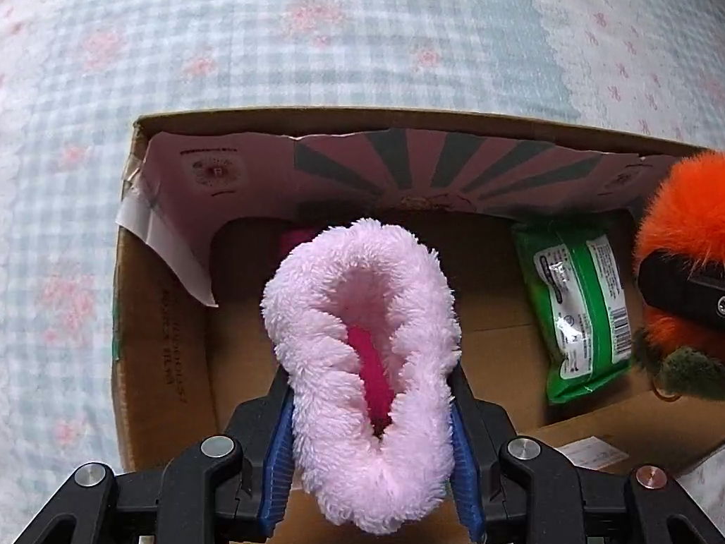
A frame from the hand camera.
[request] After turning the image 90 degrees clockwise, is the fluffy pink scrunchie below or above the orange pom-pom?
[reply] above
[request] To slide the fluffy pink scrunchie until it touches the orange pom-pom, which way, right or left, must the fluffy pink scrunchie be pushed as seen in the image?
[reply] right
